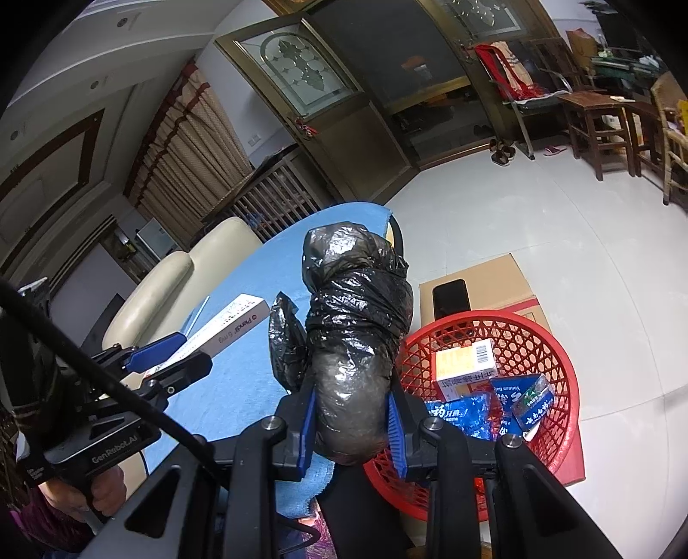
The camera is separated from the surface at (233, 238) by 112.7 cm.
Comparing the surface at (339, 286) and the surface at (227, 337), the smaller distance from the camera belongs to the surface at (339, 286).
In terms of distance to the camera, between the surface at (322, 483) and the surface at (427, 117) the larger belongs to the surface at (427, 117).
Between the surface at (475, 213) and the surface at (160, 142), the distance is 396.0 cm.
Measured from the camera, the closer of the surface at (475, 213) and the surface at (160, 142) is the surface at (475, 213).
